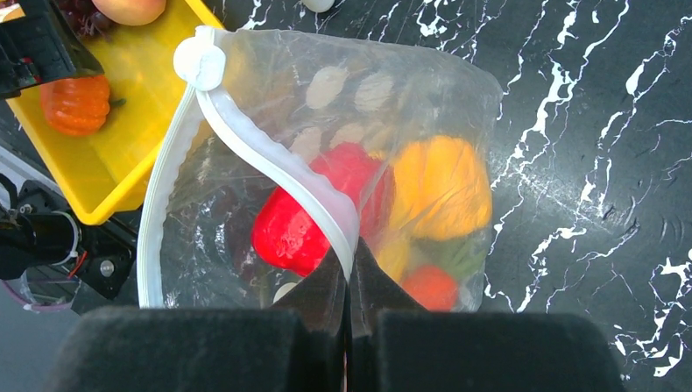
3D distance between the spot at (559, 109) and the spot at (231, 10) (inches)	14.0
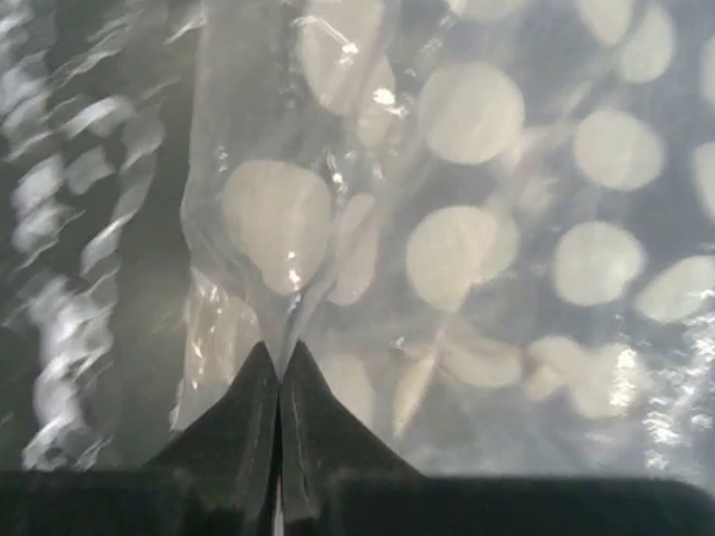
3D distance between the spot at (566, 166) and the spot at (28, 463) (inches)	9.6
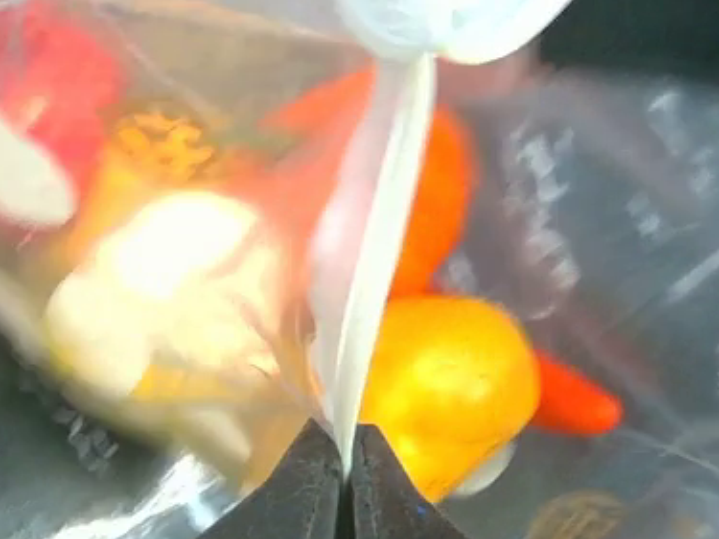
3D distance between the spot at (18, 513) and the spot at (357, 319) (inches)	10.0
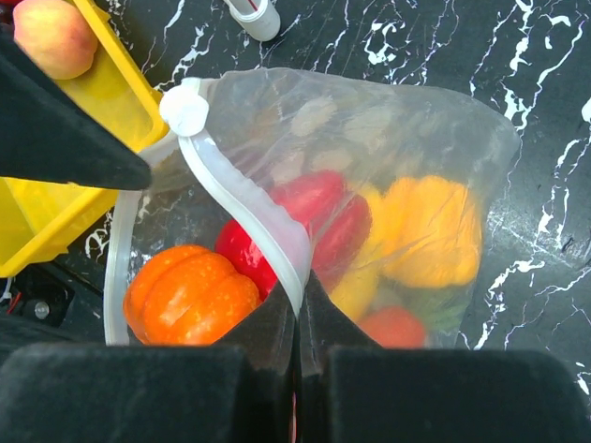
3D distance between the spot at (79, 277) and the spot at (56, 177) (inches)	12.4
